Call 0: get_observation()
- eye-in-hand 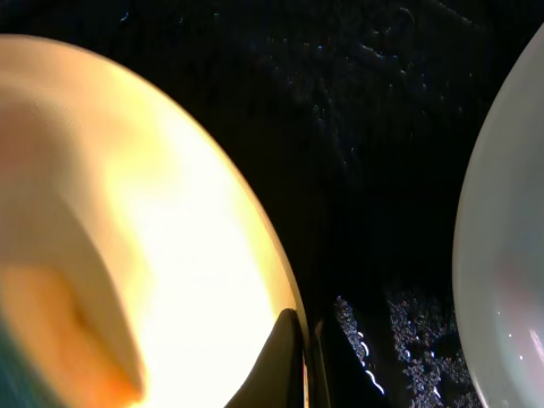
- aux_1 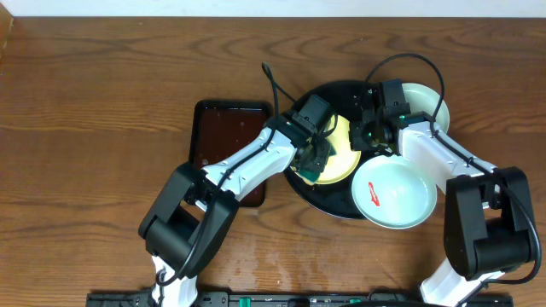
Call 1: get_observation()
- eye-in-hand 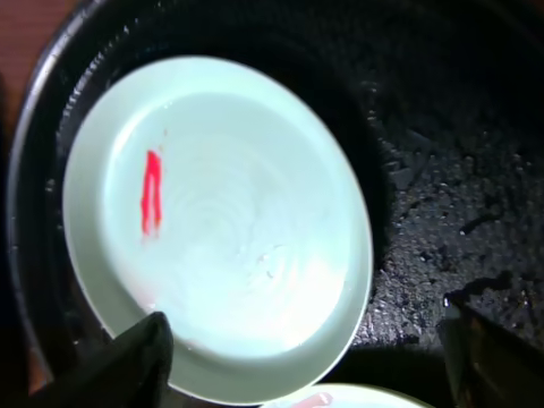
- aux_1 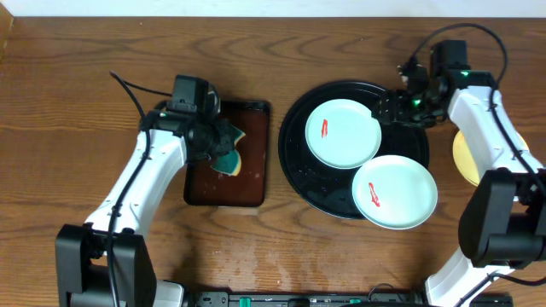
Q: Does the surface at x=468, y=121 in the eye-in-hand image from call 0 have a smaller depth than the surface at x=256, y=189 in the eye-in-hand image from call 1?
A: Yes.
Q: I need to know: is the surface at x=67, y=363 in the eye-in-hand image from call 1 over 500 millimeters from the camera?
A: No.
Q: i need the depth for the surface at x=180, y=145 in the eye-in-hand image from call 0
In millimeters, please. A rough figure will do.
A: Approximately 117 millimeters.
